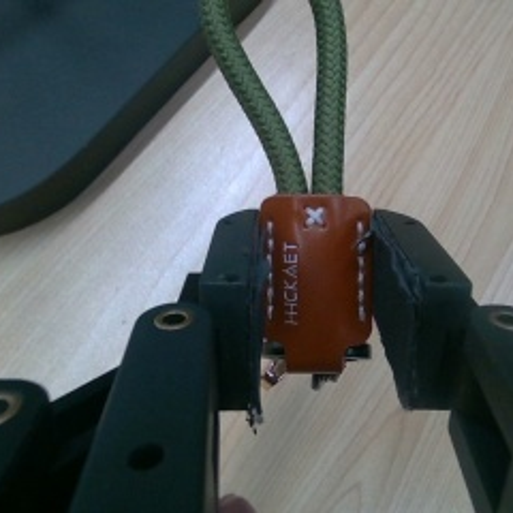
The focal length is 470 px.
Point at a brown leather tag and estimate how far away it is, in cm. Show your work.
Position in the image: (315, 227)
Edge pixels: (315, 195), (315, 372)
Size in pixels = 372 - 195 = 177 px
Actual size ~ 3.6 cm
Depth = focal length * actual size / size in pixels = 470 * 3.6 / 177 = 9.6 cm
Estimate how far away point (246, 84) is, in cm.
10.3
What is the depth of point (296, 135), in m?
0.252
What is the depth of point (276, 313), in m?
0.094
